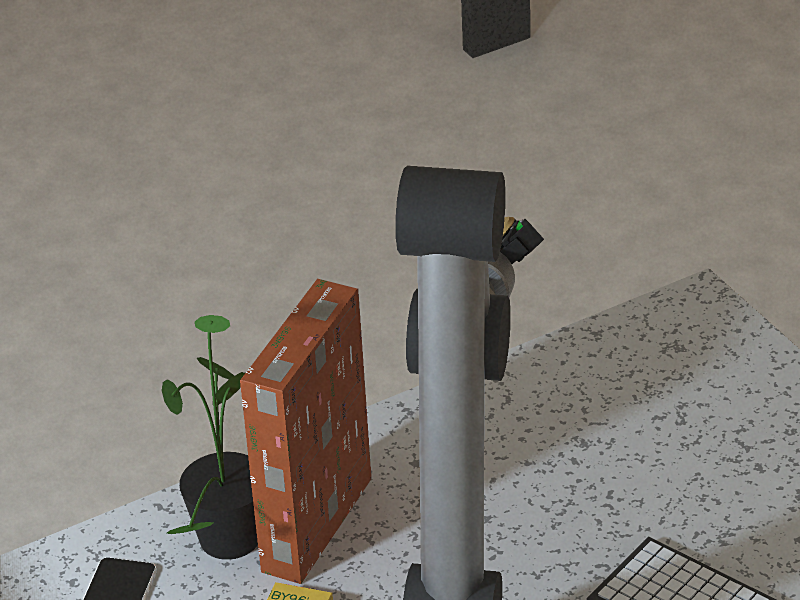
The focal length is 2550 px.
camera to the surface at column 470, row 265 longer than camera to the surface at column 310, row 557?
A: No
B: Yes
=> A
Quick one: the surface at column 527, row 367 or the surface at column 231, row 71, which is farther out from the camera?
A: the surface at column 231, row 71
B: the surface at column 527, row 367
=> A
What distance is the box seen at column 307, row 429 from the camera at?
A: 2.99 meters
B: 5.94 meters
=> A
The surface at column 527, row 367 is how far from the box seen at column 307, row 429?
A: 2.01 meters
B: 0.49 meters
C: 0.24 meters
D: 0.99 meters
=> B
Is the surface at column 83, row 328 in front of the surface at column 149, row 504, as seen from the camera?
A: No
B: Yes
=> A
